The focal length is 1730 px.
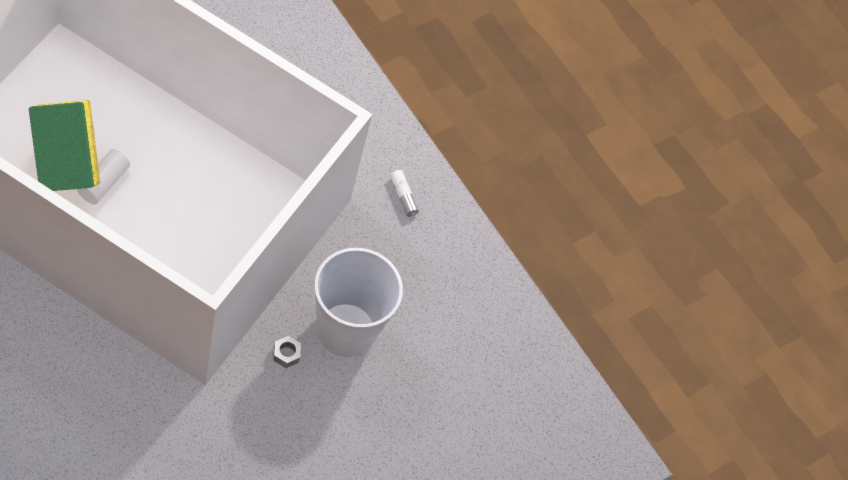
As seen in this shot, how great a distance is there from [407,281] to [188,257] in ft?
0.737

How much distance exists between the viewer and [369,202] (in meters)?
1.821

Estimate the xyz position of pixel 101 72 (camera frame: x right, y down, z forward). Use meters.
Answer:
(-0.342, -0.178, 1.839)

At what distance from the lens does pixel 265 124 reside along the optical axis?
69.96 inches

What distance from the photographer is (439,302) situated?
177.9cm

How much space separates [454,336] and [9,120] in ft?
1.678

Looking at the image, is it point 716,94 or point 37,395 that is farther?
point 716,94

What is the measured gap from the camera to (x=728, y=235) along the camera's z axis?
296.1cm

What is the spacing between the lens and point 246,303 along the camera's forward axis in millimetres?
1648

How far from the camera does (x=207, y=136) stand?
182.3 centimetres

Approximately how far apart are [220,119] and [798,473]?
4.411ft

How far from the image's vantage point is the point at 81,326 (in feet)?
5.583

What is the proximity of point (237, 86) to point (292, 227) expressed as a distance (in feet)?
0.634

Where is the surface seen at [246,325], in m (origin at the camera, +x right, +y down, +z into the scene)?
(-0.175, 0.084, 1.706)

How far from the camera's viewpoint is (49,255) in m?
1.667

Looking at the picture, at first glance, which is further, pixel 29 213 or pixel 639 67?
pixel 639 67

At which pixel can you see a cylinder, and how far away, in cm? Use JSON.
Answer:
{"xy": [108, 176], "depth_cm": 175.5}

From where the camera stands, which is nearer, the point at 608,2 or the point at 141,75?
the point at 141,75

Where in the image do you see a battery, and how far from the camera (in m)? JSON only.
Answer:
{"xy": [404, 193], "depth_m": 1.817}
